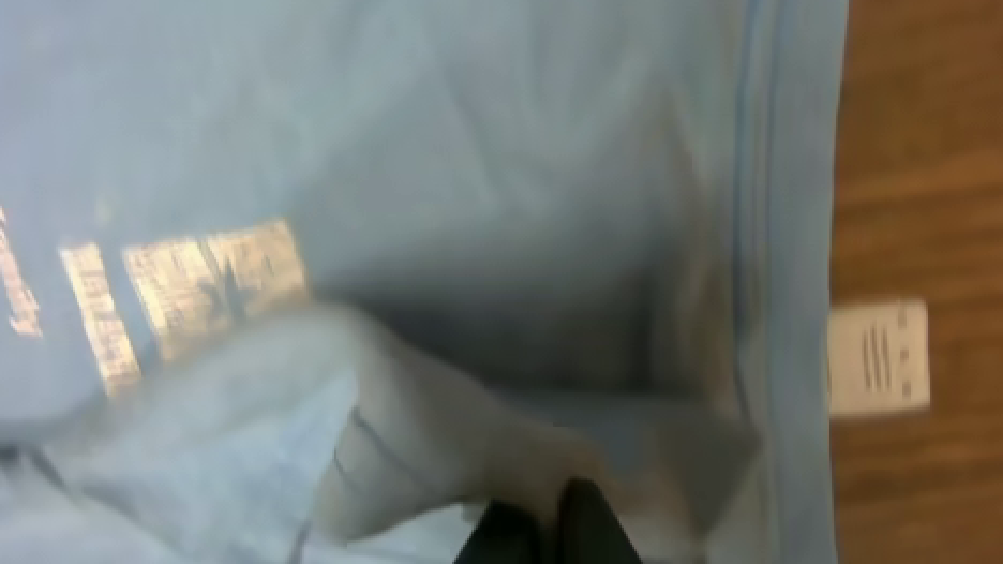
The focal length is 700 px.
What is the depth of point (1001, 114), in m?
0.153
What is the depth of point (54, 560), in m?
0.208
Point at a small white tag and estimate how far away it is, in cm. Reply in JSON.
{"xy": [875, 354], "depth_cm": 16.6}
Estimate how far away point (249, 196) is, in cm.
17.9
